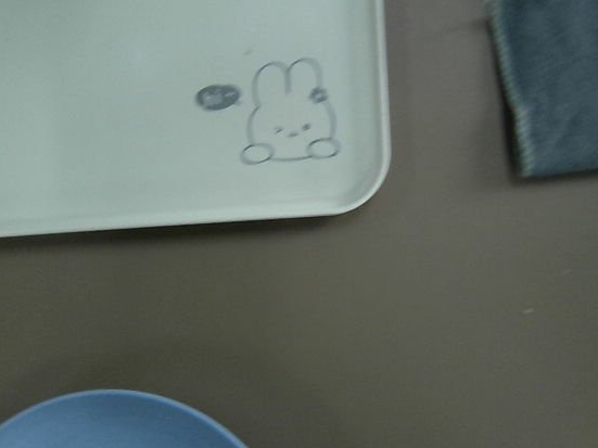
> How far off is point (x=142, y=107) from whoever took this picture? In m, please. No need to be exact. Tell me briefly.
The camera sees point (x=142, y=107) at a depth of 0.32 m.
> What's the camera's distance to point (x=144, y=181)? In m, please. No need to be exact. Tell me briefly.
Point (x=144, y=181) is at a depth of 0.32 m.
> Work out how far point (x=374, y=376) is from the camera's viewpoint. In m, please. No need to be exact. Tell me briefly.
In camera coordinates, point (x=374, y=376) has a depth of 0.30 m.
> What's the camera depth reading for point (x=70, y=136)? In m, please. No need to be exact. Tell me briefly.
Point (x=70, y=136) appears at a camera distance of 0.33 m.
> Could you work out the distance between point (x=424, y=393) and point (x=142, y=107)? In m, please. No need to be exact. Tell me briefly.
The estimated distance from point (x=142, y=107) to point (x=424, y=393) is 0.25 m.
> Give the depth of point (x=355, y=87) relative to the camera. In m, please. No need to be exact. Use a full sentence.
The distance between the camera and point (x=355, y=87) comes out to 0.31 m.
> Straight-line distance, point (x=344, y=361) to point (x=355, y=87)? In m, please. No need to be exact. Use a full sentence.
In the real scene, point (x=344, y=361) and point (x=355, y=87) are separated by 0.17 m, point to point.
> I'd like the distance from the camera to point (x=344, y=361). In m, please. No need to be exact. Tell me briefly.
Point (x=344, y=361) has a depth from the camera of 0.30 m.
